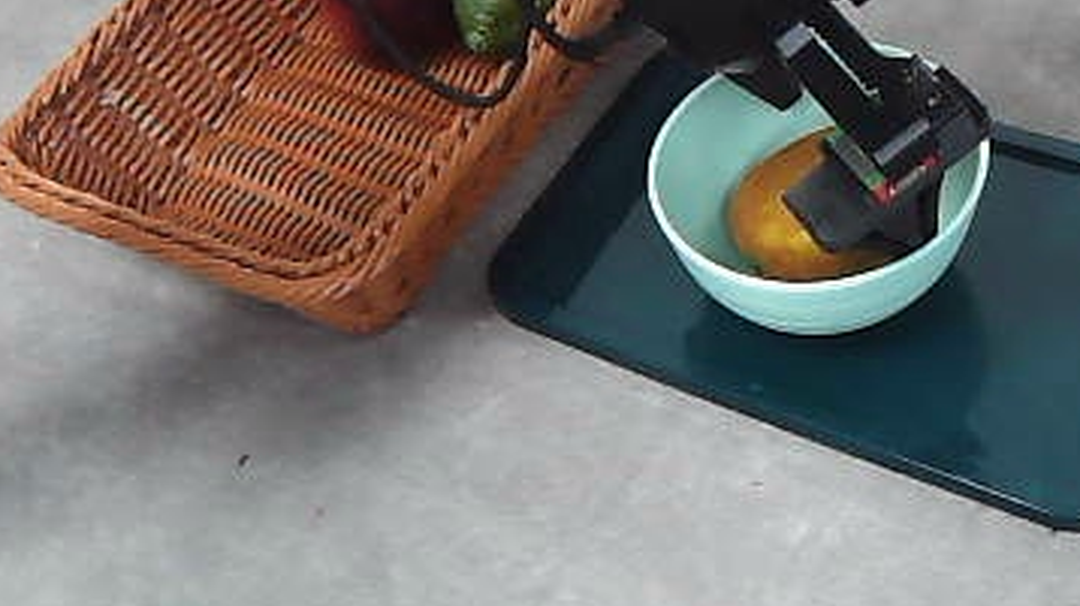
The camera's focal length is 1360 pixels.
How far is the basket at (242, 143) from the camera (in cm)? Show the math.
True size ≈ 17.7 cm
Opposite edges: (92, 31), (470, 220)
Size in the image = √((470 − 92)² + (220 − 31)²) = 423 px
Distance = focal length × true size ÷ size in the image = 1360 × 17.7 ÷ 423 = 56.9 cm
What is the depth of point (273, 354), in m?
0.538
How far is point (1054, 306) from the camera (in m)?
0.496
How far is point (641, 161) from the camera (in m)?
0.562
